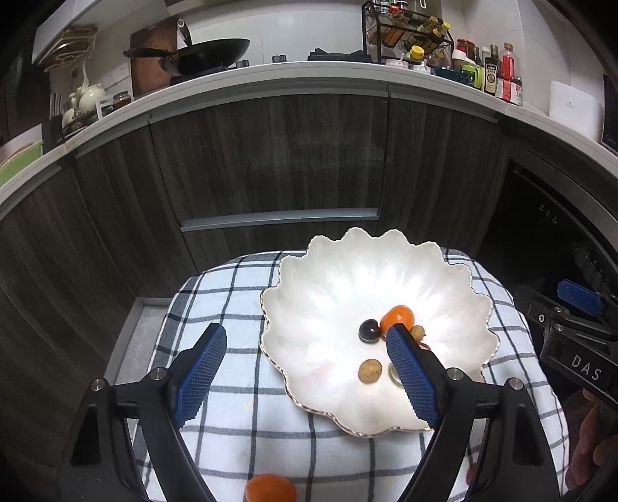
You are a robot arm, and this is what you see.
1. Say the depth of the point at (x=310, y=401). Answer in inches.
7 in
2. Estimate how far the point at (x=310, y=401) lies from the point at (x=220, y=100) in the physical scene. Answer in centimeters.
57 cm
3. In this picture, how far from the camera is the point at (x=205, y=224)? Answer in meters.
0.64 m
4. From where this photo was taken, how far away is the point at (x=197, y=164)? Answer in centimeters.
52 cm
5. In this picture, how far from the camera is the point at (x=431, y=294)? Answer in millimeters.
308 mm
